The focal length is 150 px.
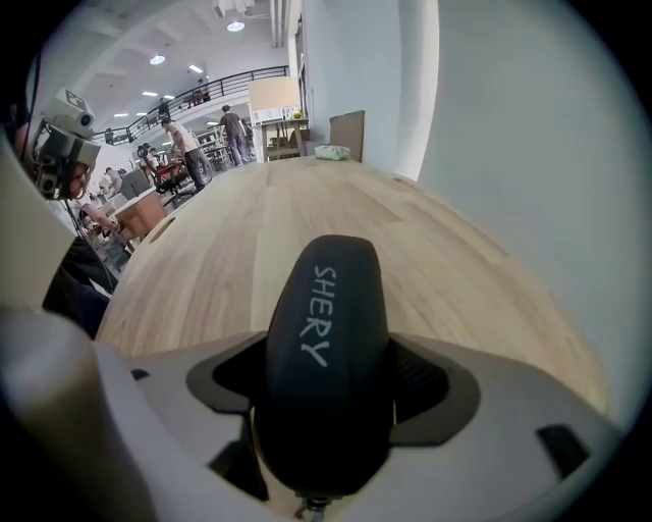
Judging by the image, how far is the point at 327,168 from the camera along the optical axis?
1.687ft

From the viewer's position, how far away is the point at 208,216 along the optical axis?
0.935 ft

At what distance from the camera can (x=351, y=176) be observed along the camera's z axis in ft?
1.397

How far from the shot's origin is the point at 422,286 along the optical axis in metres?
0.140

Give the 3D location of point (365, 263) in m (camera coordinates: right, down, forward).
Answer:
(0.029, 0.005, 0.115)

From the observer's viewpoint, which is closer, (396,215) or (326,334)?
(326,334)

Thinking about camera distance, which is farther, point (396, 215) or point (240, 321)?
point (396, 215)

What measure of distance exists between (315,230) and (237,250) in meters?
0.112

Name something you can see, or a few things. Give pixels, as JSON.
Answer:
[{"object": "white wall", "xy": [529, 153]}]

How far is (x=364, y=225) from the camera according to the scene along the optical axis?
222 millimetres

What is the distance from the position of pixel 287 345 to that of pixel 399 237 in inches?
7.47

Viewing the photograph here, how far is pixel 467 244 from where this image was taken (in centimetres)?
18.7

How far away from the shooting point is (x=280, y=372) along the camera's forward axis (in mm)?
76

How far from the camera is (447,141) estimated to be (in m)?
0.372

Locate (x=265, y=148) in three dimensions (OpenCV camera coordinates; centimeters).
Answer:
(-59.5, -106.5, 125.7)

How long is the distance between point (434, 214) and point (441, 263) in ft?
0.467

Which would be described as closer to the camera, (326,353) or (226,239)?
(326,353)

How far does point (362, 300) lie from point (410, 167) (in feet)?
2.169
